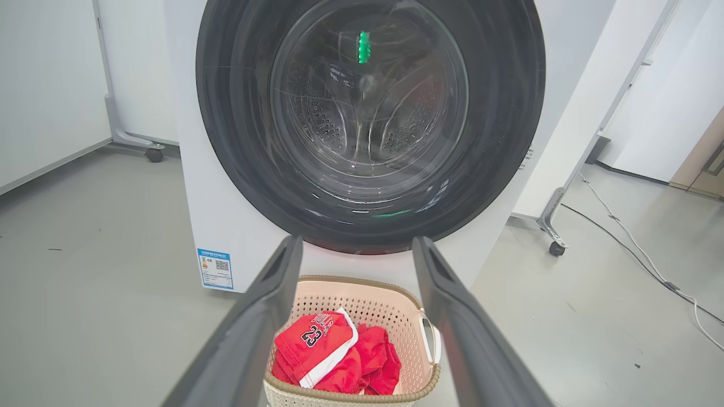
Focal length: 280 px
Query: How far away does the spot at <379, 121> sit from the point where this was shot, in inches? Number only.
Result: 17.6
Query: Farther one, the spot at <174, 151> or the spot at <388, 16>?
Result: spot at <174, 151>
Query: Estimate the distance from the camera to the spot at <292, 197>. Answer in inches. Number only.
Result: 18.4
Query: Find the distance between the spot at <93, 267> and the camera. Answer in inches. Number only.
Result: 22.5
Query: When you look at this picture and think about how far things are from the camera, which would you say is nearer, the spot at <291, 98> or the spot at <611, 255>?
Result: spot at <291, 98>
